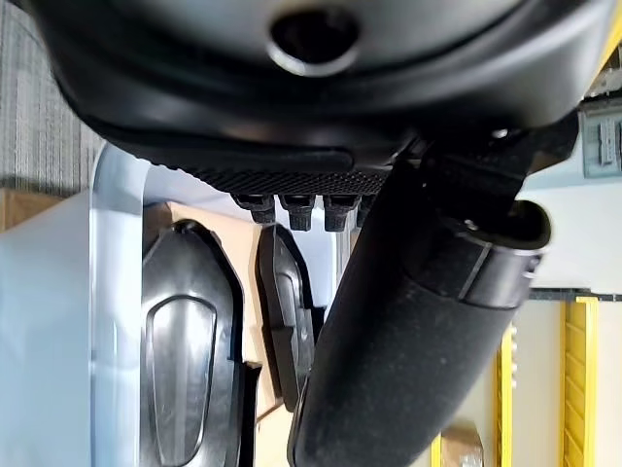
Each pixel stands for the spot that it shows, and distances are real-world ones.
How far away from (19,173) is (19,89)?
0.163 metres

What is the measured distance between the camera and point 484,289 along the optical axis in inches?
2.10

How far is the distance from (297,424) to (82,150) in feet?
2.630

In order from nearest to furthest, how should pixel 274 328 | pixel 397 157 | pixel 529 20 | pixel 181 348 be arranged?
pixel 529 20 < pixel 397 157 < pixel 181 348 < pixel 274 328

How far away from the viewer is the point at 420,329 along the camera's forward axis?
0.061 meters

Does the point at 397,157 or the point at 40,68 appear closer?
the point at 397,157

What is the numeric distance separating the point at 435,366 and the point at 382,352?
12 mm

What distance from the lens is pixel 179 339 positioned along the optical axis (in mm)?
307

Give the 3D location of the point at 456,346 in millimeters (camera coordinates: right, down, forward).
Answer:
(27, 21, 61)

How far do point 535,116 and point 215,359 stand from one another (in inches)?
14.19

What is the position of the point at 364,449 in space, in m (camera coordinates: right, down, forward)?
(0.011, 0.057, 0.083)

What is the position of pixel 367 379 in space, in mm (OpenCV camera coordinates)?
(11, 32, 72)

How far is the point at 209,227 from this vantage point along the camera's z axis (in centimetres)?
37.3

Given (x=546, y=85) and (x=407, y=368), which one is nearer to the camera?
(x=546, y=85)

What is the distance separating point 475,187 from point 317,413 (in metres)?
0.074

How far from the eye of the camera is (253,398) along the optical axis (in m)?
0.352

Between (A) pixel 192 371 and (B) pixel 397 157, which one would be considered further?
(A) pixel 192 371

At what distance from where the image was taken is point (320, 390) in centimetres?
8.4

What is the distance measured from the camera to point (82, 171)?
25.37 inches

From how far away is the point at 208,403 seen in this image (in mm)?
324

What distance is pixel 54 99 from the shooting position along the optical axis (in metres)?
0.601

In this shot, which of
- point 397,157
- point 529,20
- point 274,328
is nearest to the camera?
point 529,20
